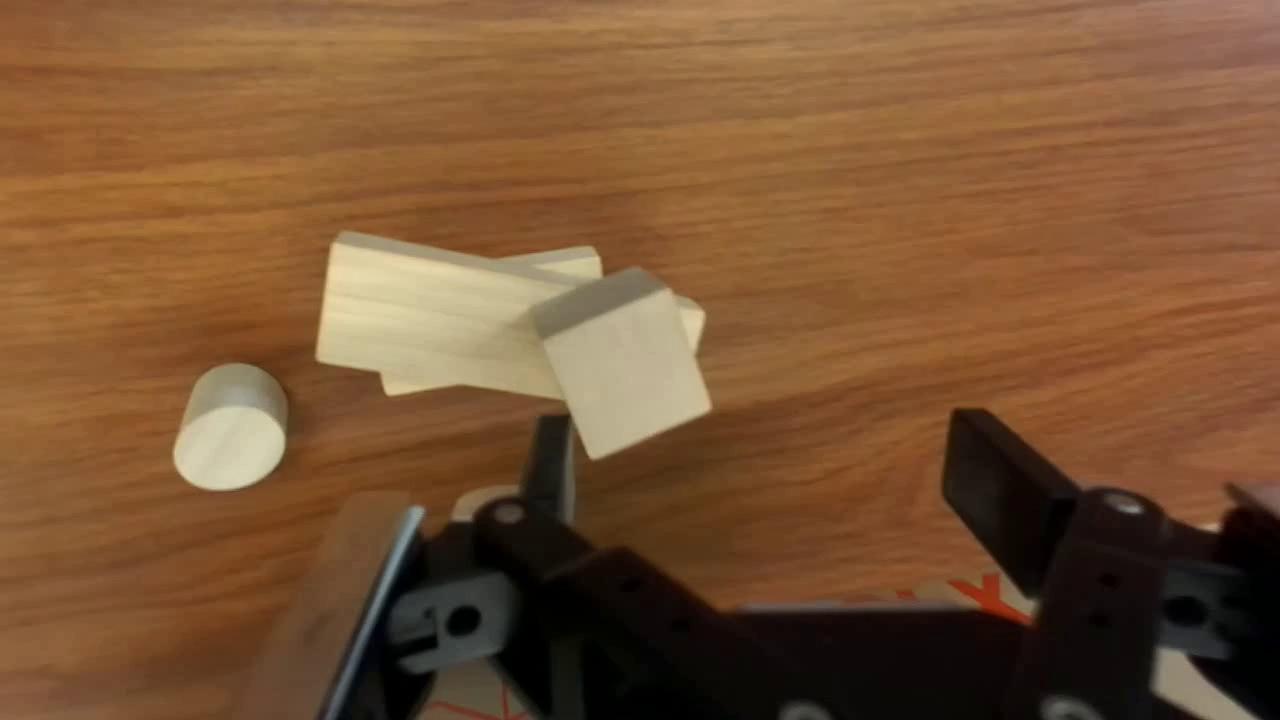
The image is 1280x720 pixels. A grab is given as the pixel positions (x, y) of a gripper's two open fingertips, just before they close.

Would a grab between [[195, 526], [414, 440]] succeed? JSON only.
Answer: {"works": false, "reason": "misses"}

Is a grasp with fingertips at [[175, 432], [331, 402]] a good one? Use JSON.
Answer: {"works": true}

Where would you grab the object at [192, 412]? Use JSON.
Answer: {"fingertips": [[156, 360], [333, 455]]}

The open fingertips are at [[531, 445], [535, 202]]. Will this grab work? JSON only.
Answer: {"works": true}

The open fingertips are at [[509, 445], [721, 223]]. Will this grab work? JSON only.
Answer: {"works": true}

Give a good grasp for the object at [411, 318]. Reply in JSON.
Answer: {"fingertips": [[508, 406], [530, 211]]}

